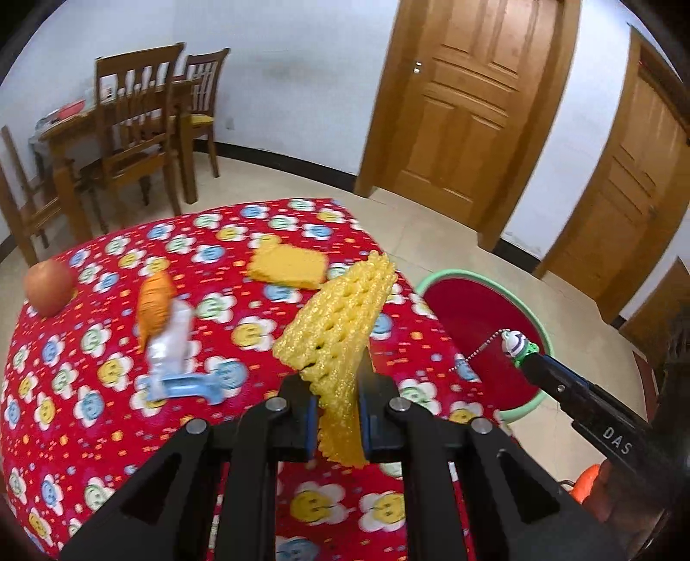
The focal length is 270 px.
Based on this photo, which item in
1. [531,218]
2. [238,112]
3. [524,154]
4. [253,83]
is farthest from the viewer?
[238,112]

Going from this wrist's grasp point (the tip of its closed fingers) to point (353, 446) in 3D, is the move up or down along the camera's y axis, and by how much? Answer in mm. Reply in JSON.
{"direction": "down", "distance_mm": 32}

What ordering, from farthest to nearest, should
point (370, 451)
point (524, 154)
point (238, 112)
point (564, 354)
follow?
point (238, 112), point (524, 154), point (564, 354), point (370, 451)

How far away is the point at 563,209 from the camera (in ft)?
3.646

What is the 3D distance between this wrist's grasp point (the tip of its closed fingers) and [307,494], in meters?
0.111

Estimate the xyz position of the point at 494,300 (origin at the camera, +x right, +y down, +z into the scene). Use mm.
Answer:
(257, 24, 394)

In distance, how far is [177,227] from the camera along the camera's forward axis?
0.311 metres

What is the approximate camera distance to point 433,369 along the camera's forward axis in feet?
0.749

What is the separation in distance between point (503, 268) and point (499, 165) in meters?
0.653

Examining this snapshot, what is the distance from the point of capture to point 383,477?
15.5cm

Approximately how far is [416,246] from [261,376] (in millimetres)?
1307

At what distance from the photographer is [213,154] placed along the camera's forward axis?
1.455 meters

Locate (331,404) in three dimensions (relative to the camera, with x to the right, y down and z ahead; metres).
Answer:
(-0.004, 0.044, 0.092)

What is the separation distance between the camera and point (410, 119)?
1410 mm

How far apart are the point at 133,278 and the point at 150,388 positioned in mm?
155

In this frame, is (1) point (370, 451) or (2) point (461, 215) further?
(2) point (461, 215)

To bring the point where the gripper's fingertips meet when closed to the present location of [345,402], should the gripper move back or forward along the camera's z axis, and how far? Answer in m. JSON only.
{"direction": "back", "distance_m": 0.036}

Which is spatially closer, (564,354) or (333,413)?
(333,413)

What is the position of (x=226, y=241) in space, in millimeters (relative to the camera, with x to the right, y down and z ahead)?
(-146, -56, 309)

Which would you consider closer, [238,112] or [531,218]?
[531,218]

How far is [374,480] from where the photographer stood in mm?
153

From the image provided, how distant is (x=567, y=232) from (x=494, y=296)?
1399mm

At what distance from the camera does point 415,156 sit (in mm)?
1563

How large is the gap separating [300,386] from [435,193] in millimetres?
1820

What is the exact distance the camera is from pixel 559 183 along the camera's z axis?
103.9cm

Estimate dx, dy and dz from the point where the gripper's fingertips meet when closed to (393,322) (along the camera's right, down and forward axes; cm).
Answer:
(5.1, 0.2, 13.1)

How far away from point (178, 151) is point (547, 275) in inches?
97.08
